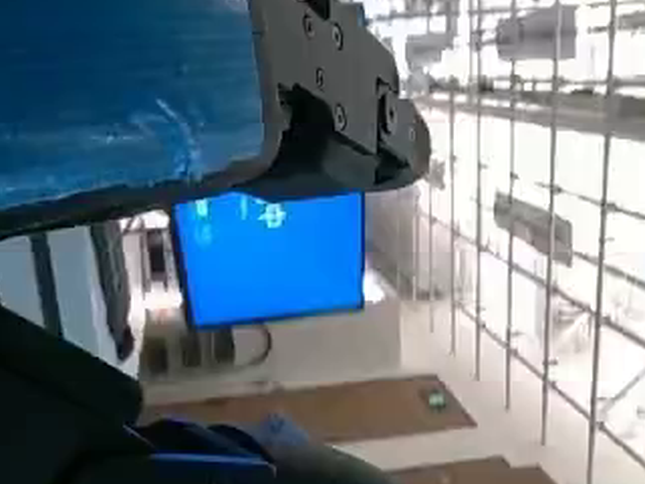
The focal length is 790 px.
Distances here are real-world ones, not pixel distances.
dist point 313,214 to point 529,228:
333 cm
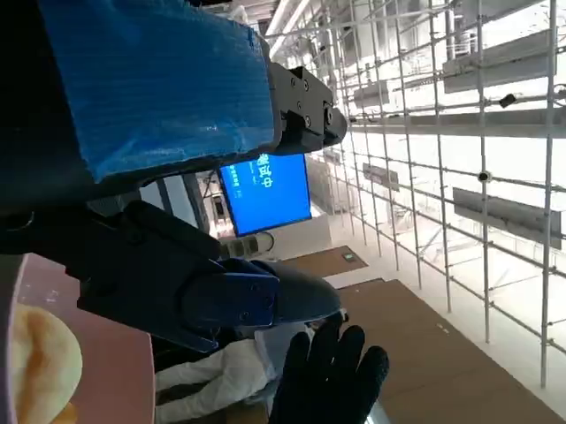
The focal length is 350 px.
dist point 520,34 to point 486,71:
30 cm
